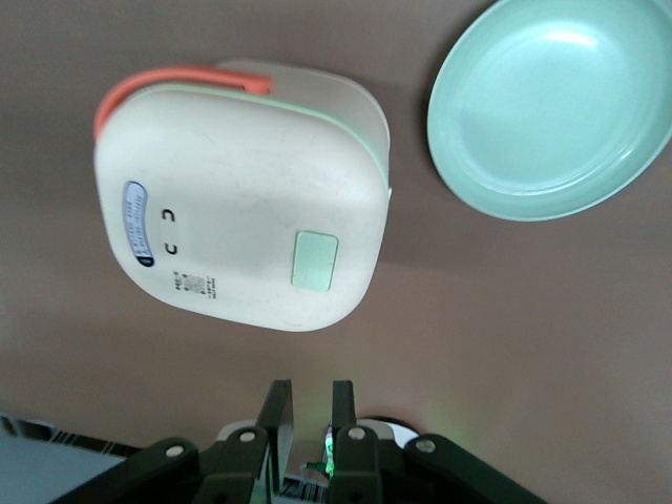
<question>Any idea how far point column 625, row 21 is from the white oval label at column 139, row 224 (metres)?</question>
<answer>0.380</answer>
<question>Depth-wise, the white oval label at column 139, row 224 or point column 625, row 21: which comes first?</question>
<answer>white oval label at column 139, row 224</answer>
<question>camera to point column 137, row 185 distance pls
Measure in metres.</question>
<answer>0.239</answer>
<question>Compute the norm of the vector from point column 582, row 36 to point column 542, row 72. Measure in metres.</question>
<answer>0.036</answer>
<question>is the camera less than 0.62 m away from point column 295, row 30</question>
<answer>Yes.</answer>
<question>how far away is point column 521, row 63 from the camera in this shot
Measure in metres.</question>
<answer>0.332</answer>
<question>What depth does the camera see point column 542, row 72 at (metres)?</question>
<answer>0.334</answer>
